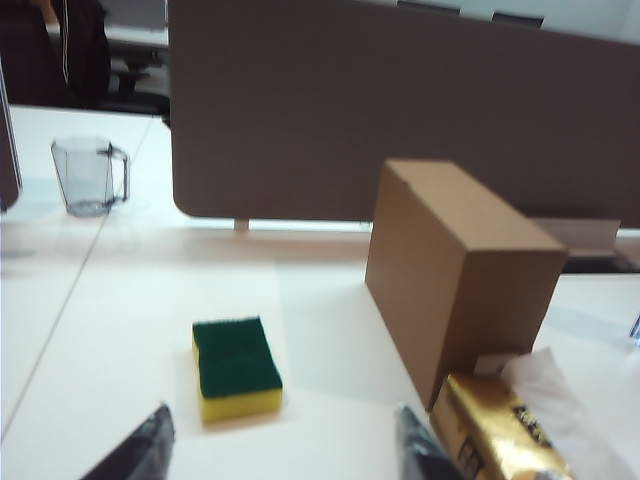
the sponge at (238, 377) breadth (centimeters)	6.7
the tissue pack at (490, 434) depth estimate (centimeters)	34.5
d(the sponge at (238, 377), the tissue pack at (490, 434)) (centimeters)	21.2
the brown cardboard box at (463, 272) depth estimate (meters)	0.366
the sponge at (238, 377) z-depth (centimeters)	40.3
